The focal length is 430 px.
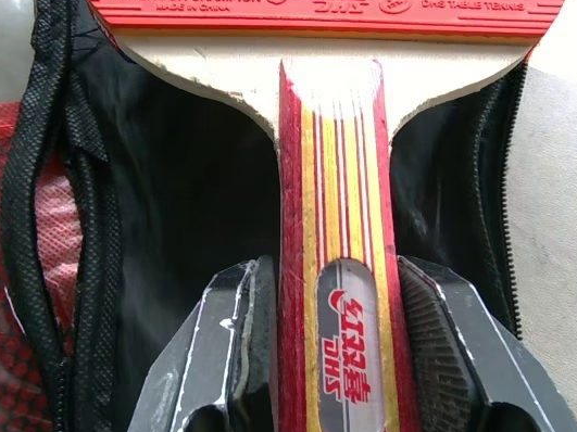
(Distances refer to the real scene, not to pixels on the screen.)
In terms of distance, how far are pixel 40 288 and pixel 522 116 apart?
159 mm

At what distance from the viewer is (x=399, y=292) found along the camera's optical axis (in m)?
0.09

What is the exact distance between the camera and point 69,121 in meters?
0.14

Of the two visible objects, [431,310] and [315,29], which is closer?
[431,310]

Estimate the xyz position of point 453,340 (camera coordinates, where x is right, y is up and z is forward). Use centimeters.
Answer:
(2.6, -2.0, 6.7)

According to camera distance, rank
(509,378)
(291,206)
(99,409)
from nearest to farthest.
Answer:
(509,378) < (291,206) < (99,409)

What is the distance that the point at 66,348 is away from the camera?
0.378ft

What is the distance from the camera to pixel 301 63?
10.5 cm

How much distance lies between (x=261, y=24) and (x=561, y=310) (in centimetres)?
11.8

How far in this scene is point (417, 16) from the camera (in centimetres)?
10.9

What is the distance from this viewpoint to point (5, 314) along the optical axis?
0.11 metres

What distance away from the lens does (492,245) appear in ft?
0.43

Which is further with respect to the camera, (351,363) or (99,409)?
(99,409)

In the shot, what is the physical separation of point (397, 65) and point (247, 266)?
0.209 ft

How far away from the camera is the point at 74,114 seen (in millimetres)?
137

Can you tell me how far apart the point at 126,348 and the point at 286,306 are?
6.1 centimetres

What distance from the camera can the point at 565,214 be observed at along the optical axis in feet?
0.45

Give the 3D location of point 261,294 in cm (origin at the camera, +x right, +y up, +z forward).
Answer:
(-0.5, -1.5, 8.2)

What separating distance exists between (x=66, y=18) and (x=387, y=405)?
0.15 metres

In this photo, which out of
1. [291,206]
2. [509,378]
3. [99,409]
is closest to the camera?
[509,378]

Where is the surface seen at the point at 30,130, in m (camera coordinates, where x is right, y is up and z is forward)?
(-0.077, 0.025, 0.127)

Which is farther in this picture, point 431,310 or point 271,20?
point 271,20
